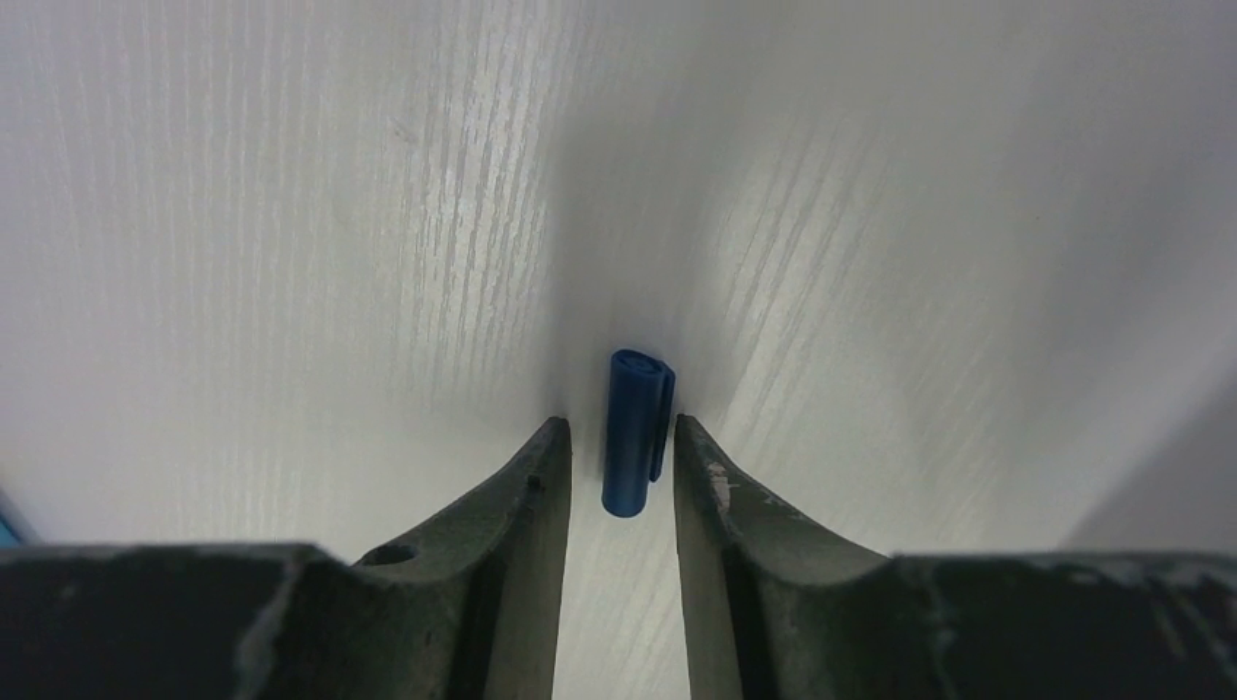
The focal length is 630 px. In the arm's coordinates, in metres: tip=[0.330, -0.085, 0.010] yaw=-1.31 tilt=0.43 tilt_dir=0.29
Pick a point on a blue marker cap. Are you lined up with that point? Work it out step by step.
Blue marker cap: pixel (642, 375)
Where the gripper would land: (620, 430)
Error right in the picture ≈ 0.005 m
Error up in the picture ≈ 0.018 m
Picture right, in the arm's axes = (cos(yaw), sin(yaw)) = (cos(-1.31), sin(-1.31)) = (0.258, -0.966)
Picture up, in the arm's axes = (-sin(yaw), cos(yaw)) = (0.966, 0.258)
Move = error right · picture right + error up · picture up = 0.005 · (0.258, -0.966) + 0.018 · (0.966, 0.258) = (0.019, 0.000) m
Target = tip + move = (0.330, -0.085) + (0.019, 0.000) = (0.349, -0.085) m
Distance to move = √(0.019² + 0.000²) = 0.019 m
Lined up (within 0.02 m)? 0.019 < 0.02, so yes
